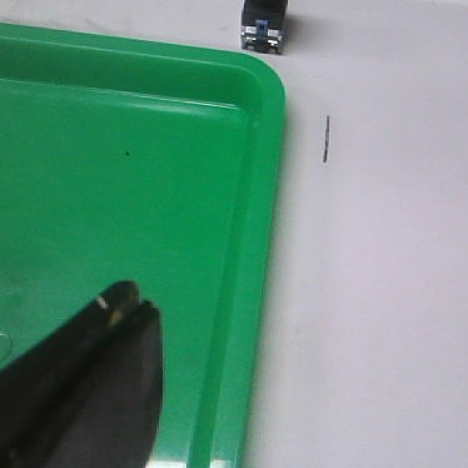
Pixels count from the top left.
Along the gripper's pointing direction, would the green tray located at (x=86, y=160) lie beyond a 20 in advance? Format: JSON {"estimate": false}
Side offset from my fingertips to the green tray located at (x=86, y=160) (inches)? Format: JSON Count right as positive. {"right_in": -5.7}
